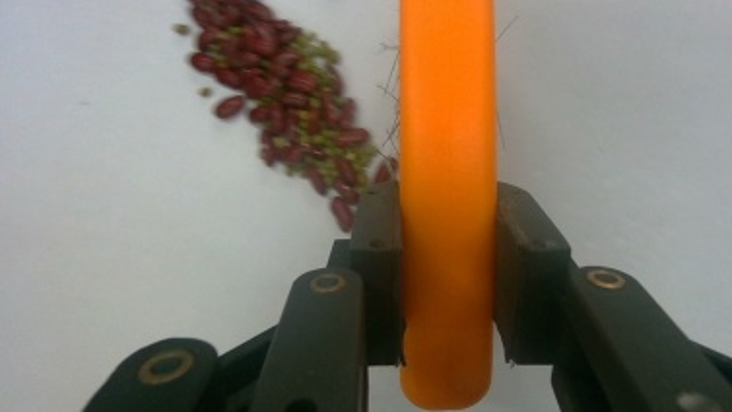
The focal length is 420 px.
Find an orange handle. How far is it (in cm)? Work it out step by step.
Location: (447, 14)
Opposite edges: (400, 199), (496, 199)
Size in the image = 496 − 400 = 96 px
Actual size ≈ 1.9 cm
Distance = focal length × actual size / size in the image = 420 × 1.9 / 96 = 8.3 cm
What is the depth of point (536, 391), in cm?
16.8
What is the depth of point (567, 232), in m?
0.169
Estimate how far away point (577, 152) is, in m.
0.170
